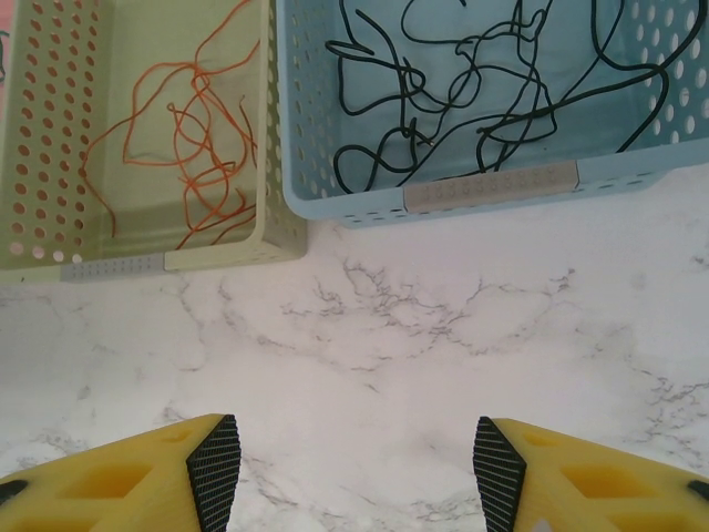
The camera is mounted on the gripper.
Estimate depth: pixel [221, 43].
about 367 millimetres
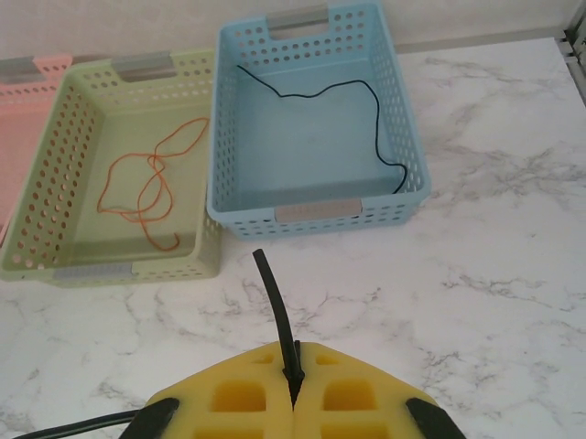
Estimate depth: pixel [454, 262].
about 375 millimetres
